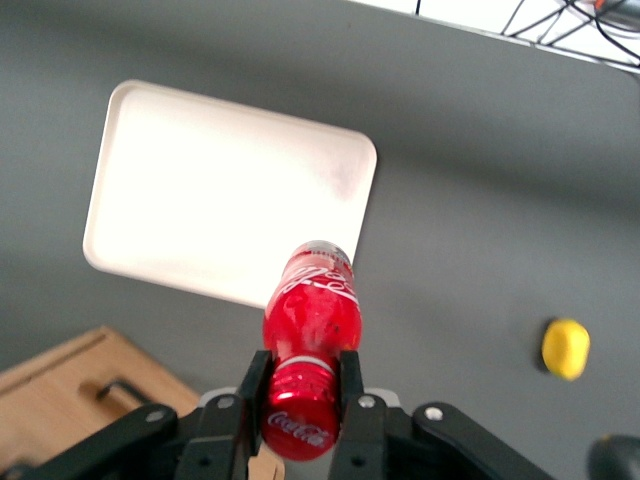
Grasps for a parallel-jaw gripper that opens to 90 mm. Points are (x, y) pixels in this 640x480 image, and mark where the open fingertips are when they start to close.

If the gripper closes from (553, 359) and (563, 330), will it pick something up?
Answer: No

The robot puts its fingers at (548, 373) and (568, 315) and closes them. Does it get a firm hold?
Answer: Yes

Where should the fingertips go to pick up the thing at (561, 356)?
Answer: [[533, 352], [590, 338]]

